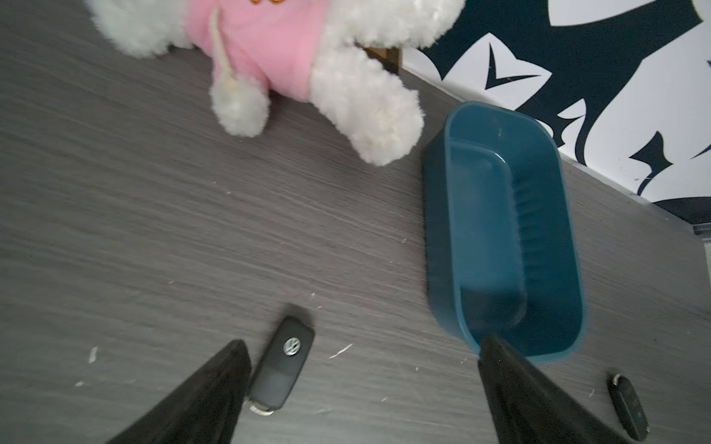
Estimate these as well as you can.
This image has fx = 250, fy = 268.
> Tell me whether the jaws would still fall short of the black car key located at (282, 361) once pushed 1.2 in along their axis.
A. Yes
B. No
A.
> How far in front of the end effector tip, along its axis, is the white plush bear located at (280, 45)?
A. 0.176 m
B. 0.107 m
A.
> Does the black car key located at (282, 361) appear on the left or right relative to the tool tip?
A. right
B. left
B.
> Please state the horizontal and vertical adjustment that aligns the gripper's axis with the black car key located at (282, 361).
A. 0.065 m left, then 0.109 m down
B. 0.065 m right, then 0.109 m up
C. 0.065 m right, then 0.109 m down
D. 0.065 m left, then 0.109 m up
A.
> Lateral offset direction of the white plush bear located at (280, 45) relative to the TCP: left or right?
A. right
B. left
B.
